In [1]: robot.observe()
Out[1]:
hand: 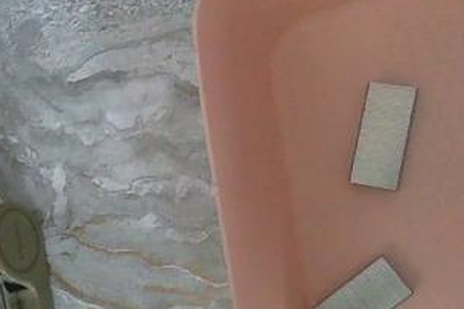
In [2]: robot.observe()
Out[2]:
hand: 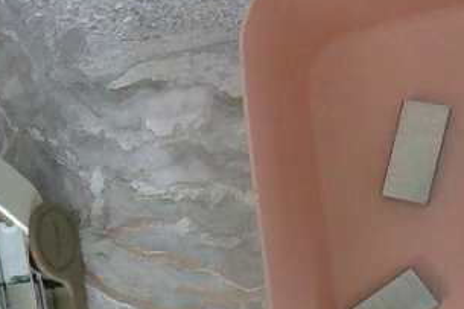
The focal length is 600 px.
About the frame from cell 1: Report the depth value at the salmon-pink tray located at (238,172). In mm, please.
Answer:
136 mm or so.
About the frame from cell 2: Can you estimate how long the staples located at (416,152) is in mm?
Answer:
About 27 mm, I think.
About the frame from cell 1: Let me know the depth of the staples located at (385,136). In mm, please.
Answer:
Depth: 153 mm.
